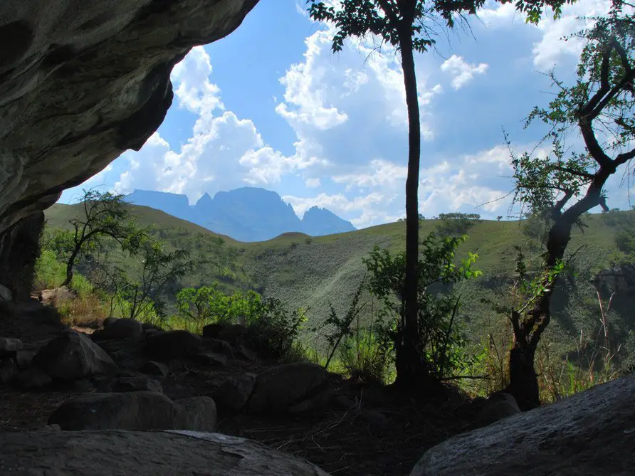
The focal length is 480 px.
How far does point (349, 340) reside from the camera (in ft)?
22.9

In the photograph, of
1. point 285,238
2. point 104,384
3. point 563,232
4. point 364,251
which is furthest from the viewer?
point 285,238

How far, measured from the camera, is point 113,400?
10.3 ft

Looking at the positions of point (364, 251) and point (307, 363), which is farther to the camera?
point (364, 251)

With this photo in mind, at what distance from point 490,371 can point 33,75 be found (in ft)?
17.7

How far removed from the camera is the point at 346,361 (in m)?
6.58

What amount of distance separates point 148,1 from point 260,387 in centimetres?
355

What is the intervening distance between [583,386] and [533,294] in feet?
3.80

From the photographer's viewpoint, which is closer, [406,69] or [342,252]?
[406,69]

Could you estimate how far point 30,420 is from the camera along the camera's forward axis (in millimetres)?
3793

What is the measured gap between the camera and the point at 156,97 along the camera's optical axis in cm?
659

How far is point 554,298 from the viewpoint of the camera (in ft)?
56.4

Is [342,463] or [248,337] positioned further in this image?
[248,337]

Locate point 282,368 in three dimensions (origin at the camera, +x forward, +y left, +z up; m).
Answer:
(4.94, 0.36, -1.34)

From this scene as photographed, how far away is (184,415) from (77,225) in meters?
10.2

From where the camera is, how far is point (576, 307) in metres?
15.0

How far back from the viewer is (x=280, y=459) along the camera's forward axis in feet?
7.28

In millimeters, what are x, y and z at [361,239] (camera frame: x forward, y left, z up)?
(39463, -3556, -123)

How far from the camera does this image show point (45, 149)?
5021 millimetres

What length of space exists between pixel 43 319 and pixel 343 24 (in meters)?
6.29

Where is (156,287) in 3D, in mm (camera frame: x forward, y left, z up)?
(13155, 4384, -1343)

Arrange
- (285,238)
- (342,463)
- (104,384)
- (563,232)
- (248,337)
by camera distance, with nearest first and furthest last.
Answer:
(342,463), (104,384), (563,232), (248,337), (285,238)

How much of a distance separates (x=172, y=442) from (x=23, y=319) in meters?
6.49
